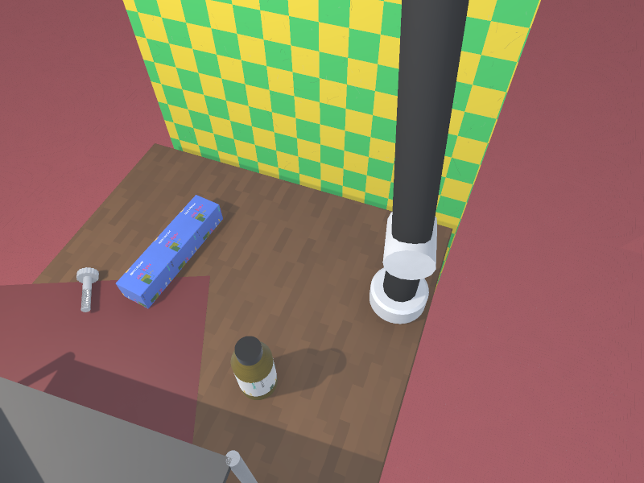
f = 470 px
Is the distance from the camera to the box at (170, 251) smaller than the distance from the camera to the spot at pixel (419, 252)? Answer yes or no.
no
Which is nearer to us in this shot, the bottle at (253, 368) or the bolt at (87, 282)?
bottle
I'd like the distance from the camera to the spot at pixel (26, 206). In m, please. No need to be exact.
1.68
